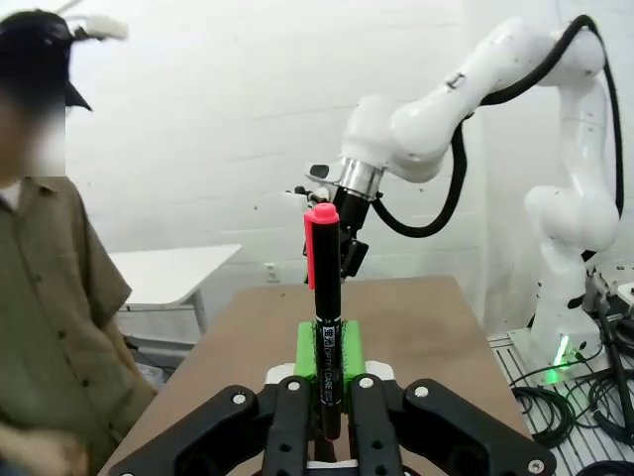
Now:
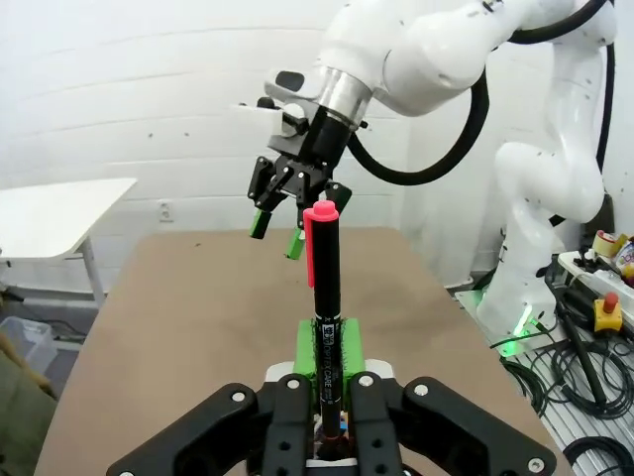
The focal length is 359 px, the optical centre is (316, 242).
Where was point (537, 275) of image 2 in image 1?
[569, 306]
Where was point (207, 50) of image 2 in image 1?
[296, 130]
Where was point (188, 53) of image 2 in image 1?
[280, 134]
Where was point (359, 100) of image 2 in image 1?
[371, 179]
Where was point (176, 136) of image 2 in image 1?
[277, 207]
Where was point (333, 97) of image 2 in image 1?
[351, 179]
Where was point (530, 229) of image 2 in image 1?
[558, 264]
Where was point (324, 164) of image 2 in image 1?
[348, 227]
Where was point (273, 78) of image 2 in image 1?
[308, 171]
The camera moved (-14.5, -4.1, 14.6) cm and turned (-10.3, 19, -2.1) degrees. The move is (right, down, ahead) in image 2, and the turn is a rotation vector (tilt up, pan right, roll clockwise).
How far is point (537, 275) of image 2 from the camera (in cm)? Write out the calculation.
Match in image 1: (569, 306)
Lens distortion: too large to triangulate
Depth ≈ 62.2 cm
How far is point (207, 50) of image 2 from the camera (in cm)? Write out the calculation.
Match in image 1: (296, 130)
Lens distortion: too large to triangulate
Depth ≈ 131.7 cm
